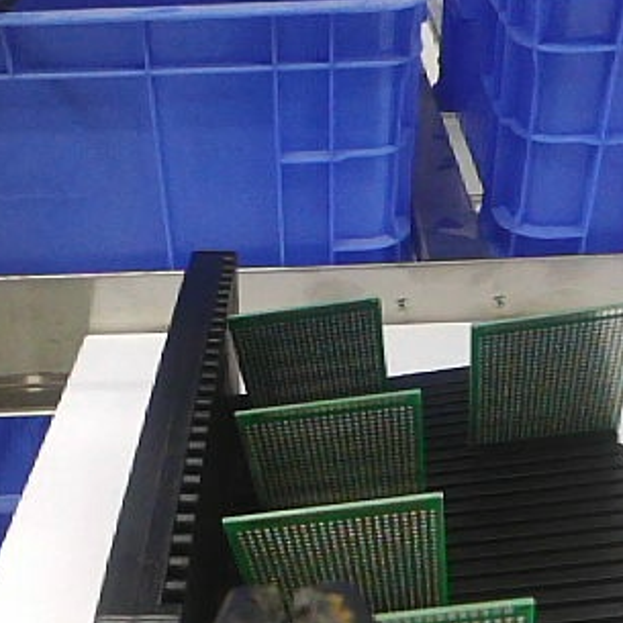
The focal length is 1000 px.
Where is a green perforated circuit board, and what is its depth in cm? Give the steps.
Location: (336, 450)
Endpoints: (248, 462), (420, 440)
Size in pixels = √((420 - 248)² + (462 - 440)²) = 173 px
Real size ≈ 5.9 cm
Depth = focal length × real size / size in pixels = 1000 × 5.9 / 173 = 34.1 cm
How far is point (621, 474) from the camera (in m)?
0.384
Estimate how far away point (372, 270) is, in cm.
57.8
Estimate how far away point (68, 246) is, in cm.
57.7
